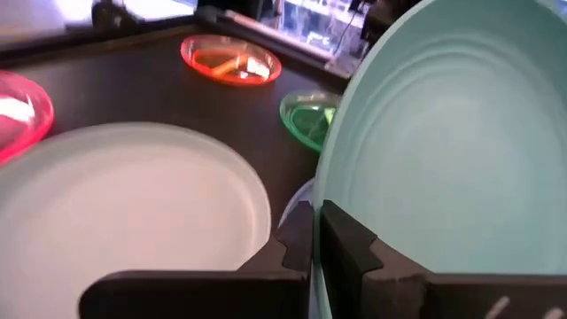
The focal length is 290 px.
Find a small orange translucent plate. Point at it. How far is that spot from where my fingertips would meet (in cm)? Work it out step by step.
Where the fingertips would meet: pixel (312, 212), depth ≈ 11.0 cm
Small orange translucent plate: pixel (227, 58), depth ≈ 48.7 cm
Ahead = object depth - fingertip depth = 48.7 - 11.0 = 37.7 cm
Right of the fingertips ≈ -11.0 cm
Down from the fingertips ≈ -19.6 cm
Total distance = √(ahead² + right² + down²) = √(37.7² + (-11.0)² + (-19.6)²) = 43.9 cm
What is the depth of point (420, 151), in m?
0.140
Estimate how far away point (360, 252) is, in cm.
6.6
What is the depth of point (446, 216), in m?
0.144
